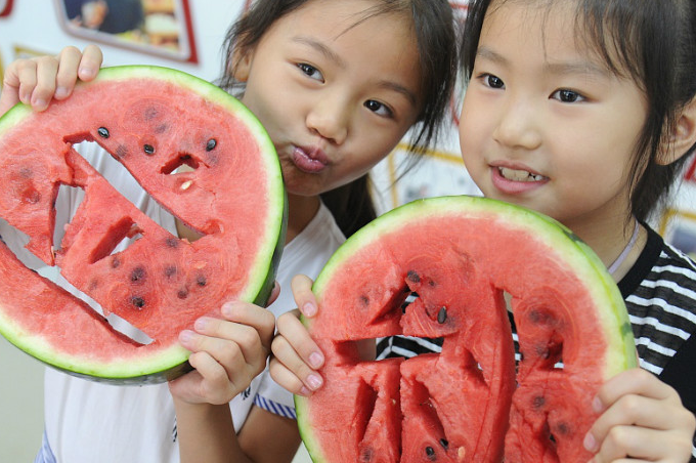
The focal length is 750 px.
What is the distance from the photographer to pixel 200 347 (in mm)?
1010

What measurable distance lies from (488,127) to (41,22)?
2519mm

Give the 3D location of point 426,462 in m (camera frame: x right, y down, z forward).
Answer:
(0.11, 0.31, 1.02)

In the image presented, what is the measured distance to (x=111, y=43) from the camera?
289cm

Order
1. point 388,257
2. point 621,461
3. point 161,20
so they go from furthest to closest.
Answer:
point 161,20 > point 388,257 > point 621,461

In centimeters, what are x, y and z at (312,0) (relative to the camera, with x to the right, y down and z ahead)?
(-6, -40, 129)

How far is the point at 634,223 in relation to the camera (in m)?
1.28

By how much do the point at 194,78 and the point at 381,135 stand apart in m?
0.33

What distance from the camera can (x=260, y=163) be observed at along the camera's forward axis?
3.63 ft

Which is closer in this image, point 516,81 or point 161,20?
point 516,81

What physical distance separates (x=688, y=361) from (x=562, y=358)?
0.25m

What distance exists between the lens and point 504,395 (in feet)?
3.30

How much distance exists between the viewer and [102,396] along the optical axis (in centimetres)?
143

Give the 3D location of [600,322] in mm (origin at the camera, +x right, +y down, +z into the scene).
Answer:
(309, 111, 918)

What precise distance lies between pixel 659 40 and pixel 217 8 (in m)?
1.91

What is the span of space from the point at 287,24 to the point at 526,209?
580 mm

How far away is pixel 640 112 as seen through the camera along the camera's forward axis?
1063 millimetres

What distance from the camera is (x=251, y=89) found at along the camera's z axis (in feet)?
4.30

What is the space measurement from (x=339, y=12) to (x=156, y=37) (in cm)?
175

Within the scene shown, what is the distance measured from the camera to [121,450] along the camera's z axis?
1.41 meters

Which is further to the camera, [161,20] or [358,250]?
[161,20]

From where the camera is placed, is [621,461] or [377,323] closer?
[621,461]

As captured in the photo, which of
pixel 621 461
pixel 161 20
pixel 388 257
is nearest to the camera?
pixel 621 461
